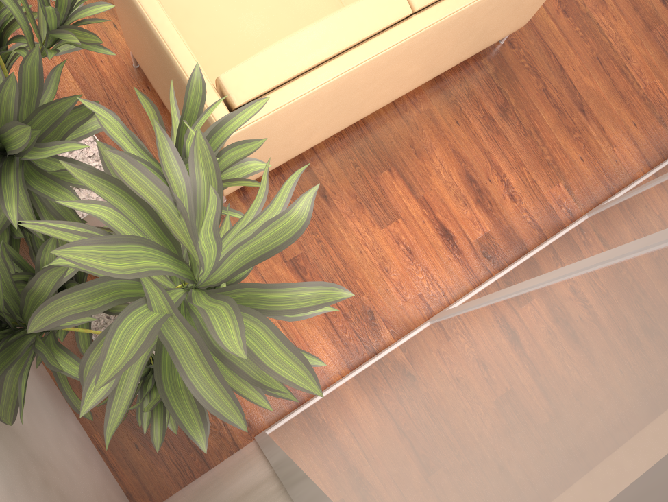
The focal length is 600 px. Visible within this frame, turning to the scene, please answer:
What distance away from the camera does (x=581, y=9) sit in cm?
355

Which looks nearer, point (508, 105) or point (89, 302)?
point (89, 302)

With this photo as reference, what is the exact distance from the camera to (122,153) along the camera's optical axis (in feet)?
2.63

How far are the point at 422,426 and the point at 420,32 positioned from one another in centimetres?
176

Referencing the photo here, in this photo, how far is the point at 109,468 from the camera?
258 centimetres

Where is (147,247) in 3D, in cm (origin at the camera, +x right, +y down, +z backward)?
(-28, -1, -92)

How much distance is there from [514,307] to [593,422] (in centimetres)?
113

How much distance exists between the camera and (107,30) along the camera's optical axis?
3032mm

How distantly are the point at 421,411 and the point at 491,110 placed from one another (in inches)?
96.2

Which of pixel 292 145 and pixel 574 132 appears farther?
pixel 574 132

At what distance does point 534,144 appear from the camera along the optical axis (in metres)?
3.31

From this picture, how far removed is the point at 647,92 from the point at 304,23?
2027mm

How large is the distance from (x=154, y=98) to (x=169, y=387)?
225 cm

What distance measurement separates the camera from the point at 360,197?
3068mm

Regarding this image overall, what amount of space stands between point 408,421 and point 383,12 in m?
1.69

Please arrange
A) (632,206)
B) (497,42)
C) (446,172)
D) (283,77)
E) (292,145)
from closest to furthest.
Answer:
(283,77) → (632,206) → (292,145) → (446,172) → (497,42)

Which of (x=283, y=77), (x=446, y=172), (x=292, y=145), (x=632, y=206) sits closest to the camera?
(x=283, y=77)

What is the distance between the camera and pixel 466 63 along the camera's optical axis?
132 inches

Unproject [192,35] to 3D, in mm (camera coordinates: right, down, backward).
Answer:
(-601, -907, -2655)

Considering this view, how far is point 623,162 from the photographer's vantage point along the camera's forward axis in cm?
338

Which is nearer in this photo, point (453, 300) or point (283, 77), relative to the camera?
point (283, 77)

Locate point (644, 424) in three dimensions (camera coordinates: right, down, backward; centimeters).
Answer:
(31, 17, -59)

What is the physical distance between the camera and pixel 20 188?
1558 mm
